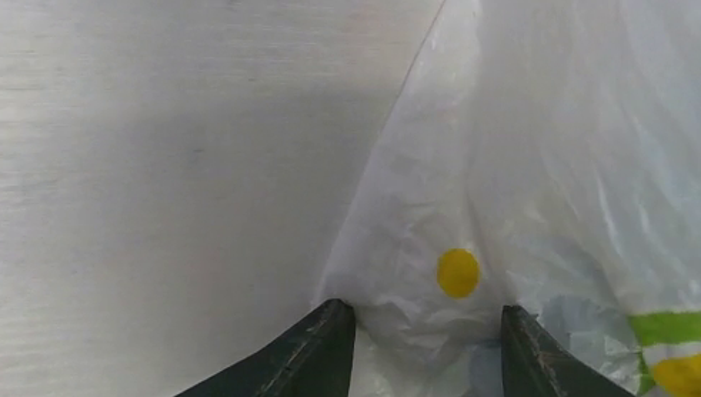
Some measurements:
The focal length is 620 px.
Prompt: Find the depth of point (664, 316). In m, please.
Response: 0.135 meters

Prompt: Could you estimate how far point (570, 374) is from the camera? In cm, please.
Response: 9.1 centimeters

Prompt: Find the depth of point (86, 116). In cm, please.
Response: 11.9 centimeters

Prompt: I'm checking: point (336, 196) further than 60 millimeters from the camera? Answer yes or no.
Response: Yes

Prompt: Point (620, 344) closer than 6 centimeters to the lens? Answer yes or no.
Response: No

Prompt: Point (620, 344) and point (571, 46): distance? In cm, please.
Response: 7.0 centimeters

